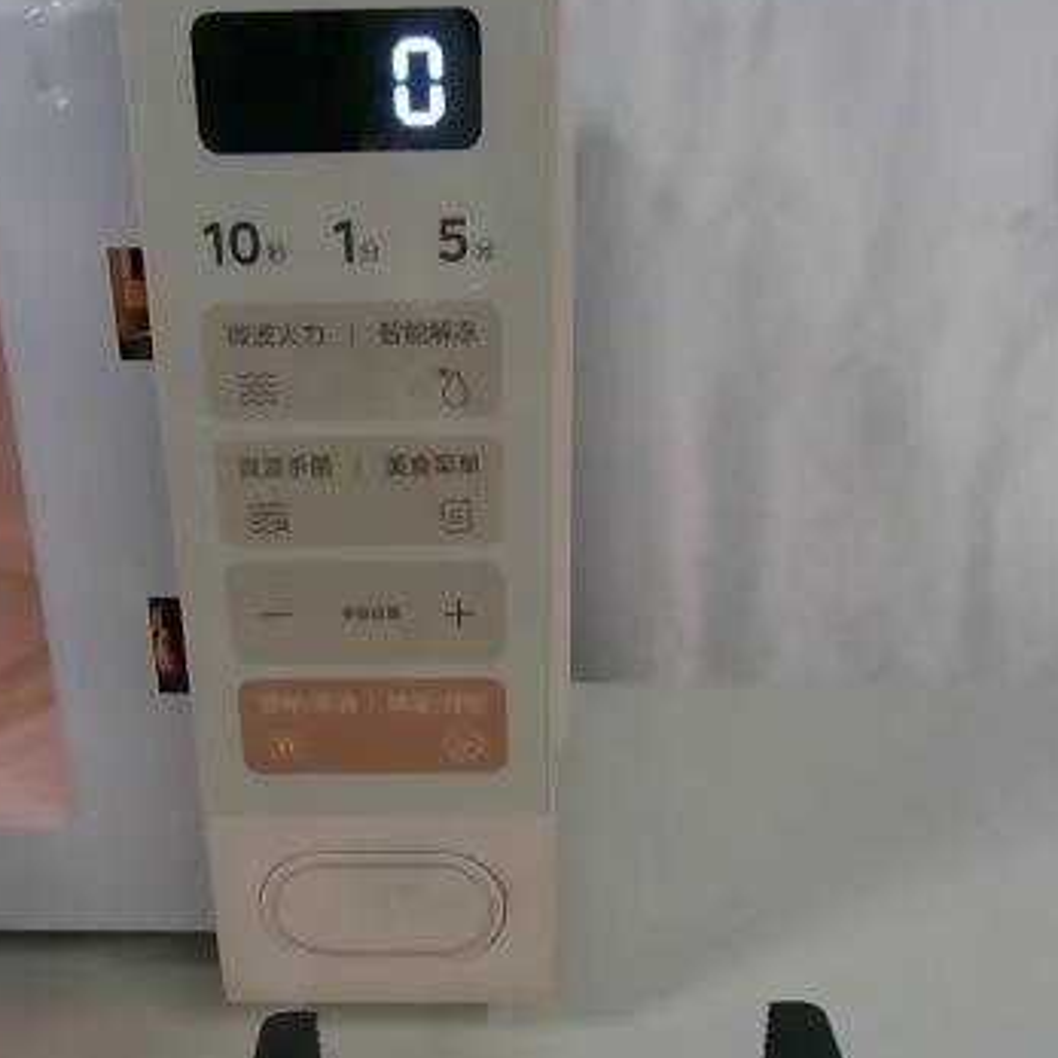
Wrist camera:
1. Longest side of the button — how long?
0.057 meters.
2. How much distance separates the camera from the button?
0.283 meters.
